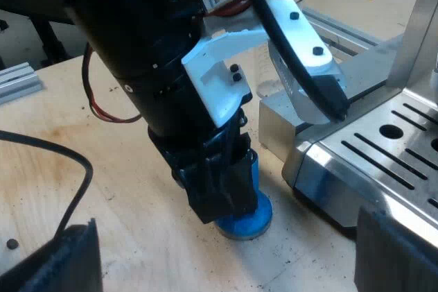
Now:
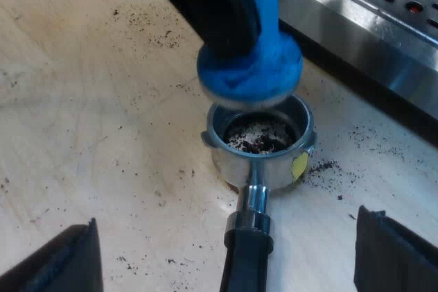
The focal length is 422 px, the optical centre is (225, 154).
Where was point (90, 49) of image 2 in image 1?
[176, 238]
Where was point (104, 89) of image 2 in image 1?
[189, 286]
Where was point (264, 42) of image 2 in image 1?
moved
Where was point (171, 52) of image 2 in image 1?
[252, 246]
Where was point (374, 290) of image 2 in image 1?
on the gripper
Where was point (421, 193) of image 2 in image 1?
out of view
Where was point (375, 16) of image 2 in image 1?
out of view
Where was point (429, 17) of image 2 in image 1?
out of view
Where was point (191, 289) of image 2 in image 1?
out of view
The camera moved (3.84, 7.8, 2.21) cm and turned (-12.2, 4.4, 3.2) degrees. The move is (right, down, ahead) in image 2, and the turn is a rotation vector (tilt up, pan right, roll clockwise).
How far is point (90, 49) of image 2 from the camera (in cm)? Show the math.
Match in image 1: (176, 238)
Lens distortion: small
With the camera's turn undone = (176, 238) rotated by (12.2, -4.4, -3.2) degrees = (146, 151)
Shift in y = 151 − 49 = 102 px
Pixels from centre = 151 − 154 = -3 px
Depth = (focal length × move down − pixels from centre × move ahead) ÷ shift = (422 × 7.8 − (-3) × 2.21) ÷ 102 = (3291.6 − (-6.63)) ÷ 102 = 3298.23 ÷ 102 = 32.3 cm
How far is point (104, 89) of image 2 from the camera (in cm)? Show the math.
Match in image 1: (189, 286)
Lens distortion: small
With the camera's turn undone = (189, 286) rotated by (12.2, -4.4, -3.2) degrees = (163, 195)
Shift in y = 195 − 89 = 106 px
Pixels from centre = 195 − 154 = 41 px
Depth = (focal length × move down − pixels from centre × move ahead) ÷ shift = (422 × 7.8 − 41 × 2.21) ÷ 106 = (3291.6 − 90.61) ÷ 106 = 3200.99 ÷ 106 = 30.2 cm
